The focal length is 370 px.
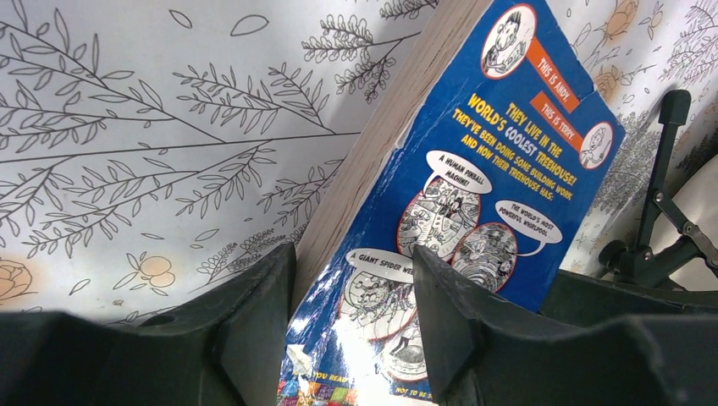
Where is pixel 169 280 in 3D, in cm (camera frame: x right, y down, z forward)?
(-7.5, 2.9, 14.2)

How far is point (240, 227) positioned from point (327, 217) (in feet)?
0.12

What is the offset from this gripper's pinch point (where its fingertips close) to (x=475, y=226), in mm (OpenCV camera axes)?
(50, -11, 2)

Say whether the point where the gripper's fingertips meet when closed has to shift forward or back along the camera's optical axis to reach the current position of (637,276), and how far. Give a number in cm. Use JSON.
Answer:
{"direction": "forward", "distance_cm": 9.3}

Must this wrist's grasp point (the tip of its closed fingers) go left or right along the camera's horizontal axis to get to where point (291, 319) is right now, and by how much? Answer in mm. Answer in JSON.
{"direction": "left", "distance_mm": 22}

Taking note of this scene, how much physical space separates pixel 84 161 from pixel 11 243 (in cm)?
3.5

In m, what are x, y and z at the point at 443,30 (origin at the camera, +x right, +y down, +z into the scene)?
(0.028, -0.060, 0.123)

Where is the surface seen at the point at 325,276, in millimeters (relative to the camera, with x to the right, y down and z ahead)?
(-12, 24, 126)

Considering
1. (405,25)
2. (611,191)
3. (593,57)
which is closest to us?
(405,25)

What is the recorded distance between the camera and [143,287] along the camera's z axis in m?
0.14

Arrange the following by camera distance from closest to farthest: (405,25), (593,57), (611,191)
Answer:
1. (405,25)
2. (593,57)
3. (611,191)

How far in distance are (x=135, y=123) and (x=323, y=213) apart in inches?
2.70

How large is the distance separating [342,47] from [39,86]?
8.5 cm

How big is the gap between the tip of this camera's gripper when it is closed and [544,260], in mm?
101

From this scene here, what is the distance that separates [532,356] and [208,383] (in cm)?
5.5

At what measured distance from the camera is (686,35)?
20.5cm

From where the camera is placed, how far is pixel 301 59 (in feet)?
0.39

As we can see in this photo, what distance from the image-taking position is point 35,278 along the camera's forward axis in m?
0.12

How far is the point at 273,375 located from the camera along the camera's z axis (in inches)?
4.42

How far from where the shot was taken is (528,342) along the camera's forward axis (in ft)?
0.17

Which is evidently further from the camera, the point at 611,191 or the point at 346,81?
the point at 611,191

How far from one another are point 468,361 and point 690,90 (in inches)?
10.95

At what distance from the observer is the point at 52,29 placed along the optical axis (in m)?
0.09

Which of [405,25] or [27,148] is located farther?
[405,25]

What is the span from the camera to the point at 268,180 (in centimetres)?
13.7

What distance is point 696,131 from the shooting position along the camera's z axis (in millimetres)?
279

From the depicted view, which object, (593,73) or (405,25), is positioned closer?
(405,25)
